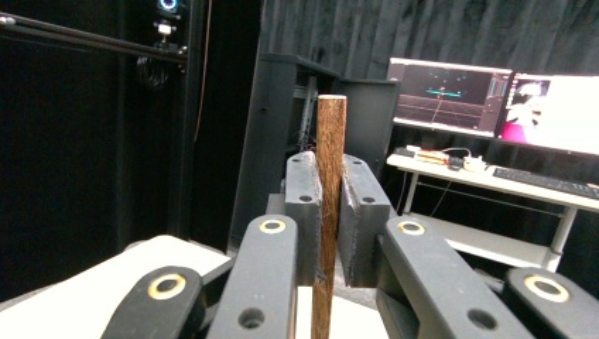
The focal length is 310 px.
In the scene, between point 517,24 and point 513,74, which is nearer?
point 513,74

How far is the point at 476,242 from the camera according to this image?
5.508 feet

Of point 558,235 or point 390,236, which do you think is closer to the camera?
point 390,236

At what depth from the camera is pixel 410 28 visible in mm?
1822

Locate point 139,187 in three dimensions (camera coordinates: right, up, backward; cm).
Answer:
(-72.1, -8.0, -138.5)

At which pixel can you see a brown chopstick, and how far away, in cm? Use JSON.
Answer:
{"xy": [328, 170], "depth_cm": 9.3}

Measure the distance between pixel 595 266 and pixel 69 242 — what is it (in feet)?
8.328

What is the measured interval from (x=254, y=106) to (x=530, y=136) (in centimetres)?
134.1

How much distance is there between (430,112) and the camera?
1.652m

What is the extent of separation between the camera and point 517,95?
58.70 inches

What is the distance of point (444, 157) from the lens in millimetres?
1450

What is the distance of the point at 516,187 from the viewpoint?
126.2cm

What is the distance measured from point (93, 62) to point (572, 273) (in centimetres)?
252.4

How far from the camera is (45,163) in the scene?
103.7cm

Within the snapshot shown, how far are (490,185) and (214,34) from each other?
1.350 meters

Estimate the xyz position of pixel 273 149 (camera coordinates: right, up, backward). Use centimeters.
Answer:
(-13.1, 10.7, -160.0)

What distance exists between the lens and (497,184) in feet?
4.197

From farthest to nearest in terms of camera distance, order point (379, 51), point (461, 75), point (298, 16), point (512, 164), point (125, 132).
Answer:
point (298, 16)
point (379, 51)
point (512, 164)
point (461, 75)
point (125, 132)
